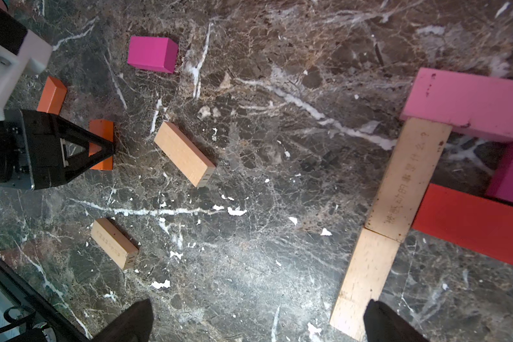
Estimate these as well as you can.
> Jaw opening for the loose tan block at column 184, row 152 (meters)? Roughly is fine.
0.03 meters
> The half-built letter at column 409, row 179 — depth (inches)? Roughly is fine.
6 inches
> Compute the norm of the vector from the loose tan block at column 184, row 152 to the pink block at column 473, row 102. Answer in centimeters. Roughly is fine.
22 centimeters
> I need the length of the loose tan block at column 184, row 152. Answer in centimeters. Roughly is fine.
8 centimeters
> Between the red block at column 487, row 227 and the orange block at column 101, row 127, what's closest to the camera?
the red block
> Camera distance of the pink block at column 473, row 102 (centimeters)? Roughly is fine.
13 centimeters
